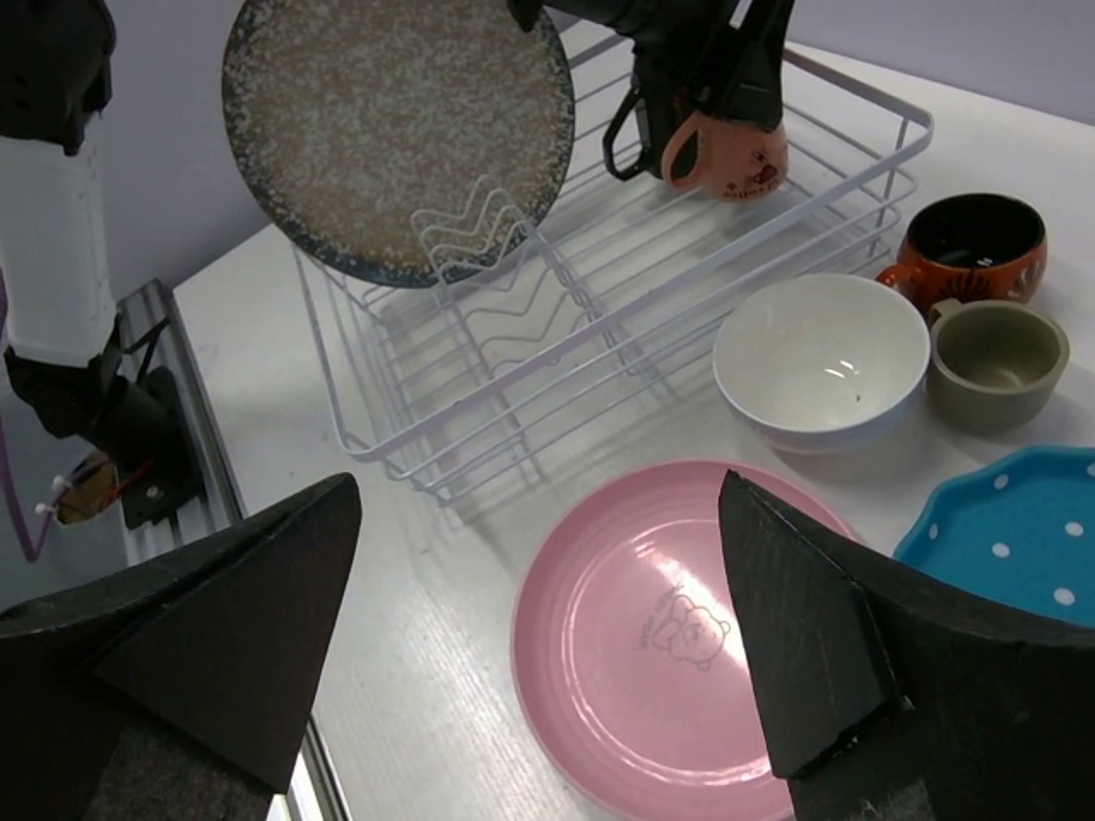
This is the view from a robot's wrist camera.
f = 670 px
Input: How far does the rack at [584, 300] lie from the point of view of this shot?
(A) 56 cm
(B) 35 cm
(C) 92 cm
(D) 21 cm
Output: (A) 56 cm
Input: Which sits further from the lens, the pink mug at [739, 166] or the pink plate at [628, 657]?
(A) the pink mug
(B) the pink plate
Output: (A) the pink mug
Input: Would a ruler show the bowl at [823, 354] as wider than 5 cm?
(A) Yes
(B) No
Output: (A) Yes
